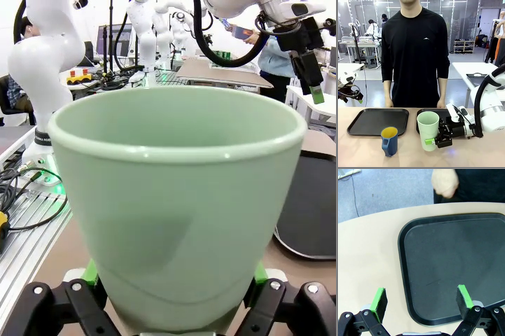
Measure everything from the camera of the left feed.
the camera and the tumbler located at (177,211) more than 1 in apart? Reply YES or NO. YES.
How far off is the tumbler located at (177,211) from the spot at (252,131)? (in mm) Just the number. 62
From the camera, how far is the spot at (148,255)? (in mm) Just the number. 64
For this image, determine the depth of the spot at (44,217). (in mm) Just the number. 555
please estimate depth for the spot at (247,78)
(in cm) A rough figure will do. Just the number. 151
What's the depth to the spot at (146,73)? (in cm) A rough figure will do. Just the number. 159
